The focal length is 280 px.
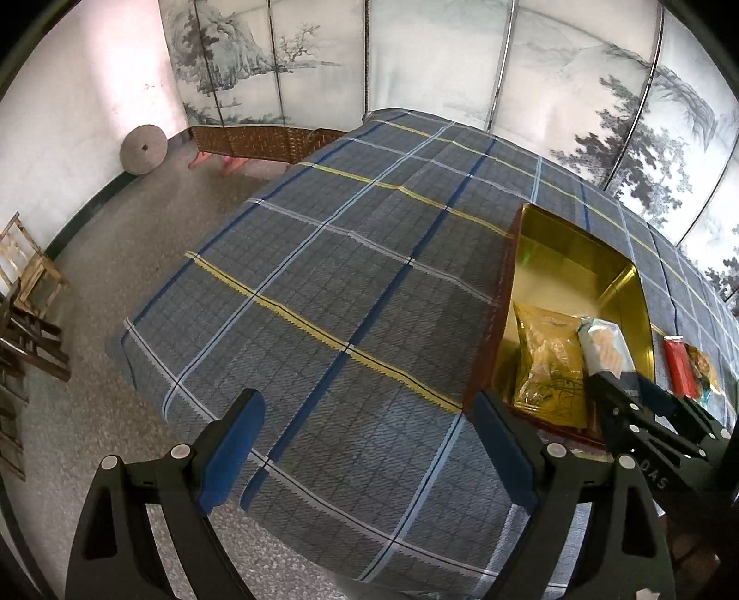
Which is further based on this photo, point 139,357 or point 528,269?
point 528,269

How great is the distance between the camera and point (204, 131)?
1402mm

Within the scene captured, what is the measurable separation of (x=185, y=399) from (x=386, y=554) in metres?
0.193

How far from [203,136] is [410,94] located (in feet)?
4.915

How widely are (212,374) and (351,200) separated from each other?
249 millimetres

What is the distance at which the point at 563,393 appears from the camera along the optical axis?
162 mm

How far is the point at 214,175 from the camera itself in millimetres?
1562

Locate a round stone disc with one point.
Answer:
(142, 150)

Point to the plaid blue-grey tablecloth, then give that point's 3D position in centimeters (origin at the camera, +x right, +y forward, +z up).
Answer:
(323, 276), at (-4.3, 26.3, 3.5)

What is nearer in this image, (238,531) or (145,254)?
(238,531)

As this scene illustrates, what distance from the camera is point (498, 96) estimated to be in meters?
0.707

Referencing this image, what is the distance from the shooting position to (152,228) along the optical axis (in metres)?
1.305

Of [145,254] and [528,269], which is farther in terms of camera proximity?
[145,254]

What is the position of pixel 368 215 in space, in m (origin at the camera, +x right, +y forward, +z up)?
(0.000, 0.312, 0.112)

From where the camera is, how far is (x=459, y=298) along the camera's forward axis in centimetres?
25.1

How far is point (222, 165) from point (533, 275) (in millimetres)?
2083

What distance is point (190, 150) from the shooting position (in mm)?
1866

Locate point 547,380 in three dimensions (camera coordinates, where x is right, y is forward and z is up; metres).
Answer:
(0.123, 0.164, -0.046)

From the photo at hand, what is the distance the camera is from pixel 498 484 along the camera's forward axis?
166 millimetres
